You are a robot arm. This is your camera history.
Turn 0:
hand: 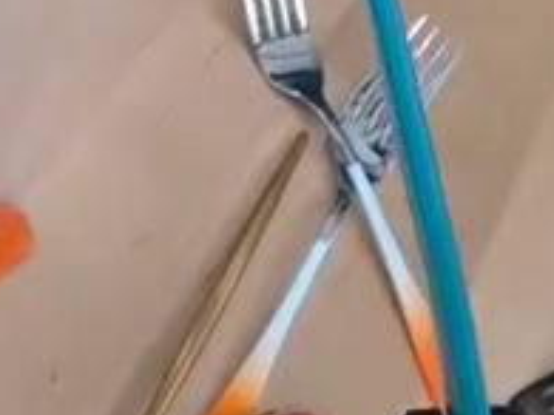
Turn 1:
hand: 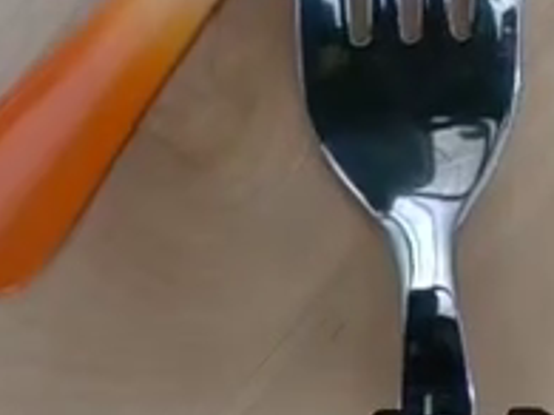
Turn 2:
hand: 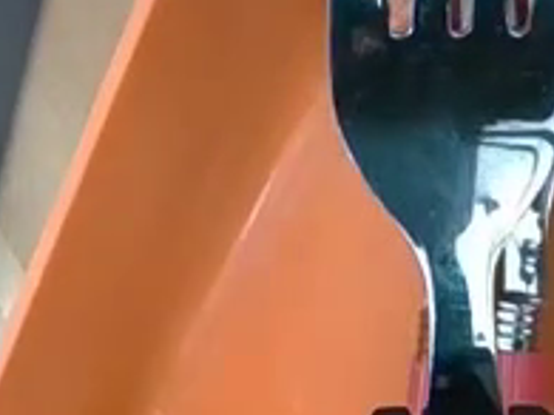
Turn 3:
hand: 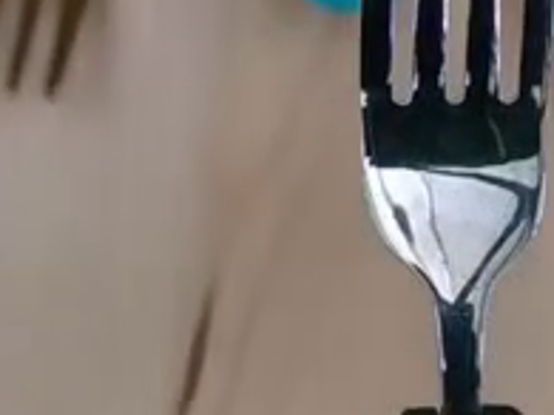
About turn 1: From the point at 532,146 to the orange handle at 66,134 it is 6 cm.
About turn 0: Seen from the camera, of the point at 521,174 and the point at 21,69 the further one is the point at 521,174.
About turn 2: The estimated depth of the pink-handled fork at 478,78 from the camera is 10 cm.
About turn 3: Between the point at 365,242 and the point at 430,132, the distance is 5 cm.
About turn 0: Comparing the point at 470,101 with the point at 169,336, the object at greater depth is the point at 470,101.
